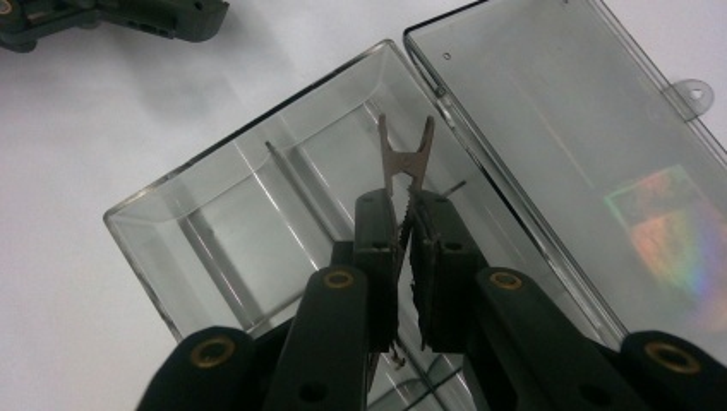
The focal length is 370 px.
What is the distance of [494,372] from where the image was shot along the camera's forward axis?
0.219 ft

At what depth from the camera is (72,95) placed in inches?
7.03

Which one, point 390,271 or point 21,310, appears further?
point 21,310

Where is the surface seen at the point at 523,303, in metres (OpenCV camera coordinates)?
(0.028, 0.017, 0.065)

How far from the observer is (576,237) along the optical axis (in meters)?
0.179

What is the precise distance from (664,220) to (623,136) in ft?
0.150

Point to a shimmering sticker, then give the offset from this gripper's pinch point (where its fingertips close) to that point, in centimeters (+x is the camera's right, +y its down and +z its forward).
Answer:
(662, 232), offset (13.8, 0.7, 6.8)

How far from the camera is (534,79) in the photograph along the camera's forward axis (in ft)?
0.617

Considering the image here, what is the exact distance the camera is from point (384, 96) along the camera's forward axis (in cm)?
17.8

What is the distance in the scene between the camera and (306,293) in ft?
0.224

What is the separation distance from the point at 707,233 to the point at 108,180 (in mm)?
289

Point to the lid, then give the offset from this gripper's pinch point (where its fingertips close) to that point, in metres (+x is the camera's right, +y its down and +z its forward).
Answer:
[585, 129], offset (0.103, -0.045, 0.073)

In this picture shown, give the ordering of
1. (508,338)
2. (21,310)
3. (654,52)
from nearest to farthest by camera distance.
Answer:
1. (508,338)
2. (21,310)
3. (654,52)

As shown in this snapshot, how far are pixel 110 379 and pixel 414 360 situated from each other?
134 mm

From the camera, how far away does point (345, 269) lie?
76mm

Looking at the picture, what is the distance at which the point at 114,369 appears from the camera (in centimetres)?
16.4

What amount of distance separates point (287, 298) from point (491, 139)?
0.405ft

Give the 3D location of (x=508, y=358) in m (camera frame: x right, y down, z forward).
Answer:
(0.023, 0.024, 0.057)

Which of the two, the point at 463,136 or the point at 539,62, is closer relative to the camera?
the point at 463,136
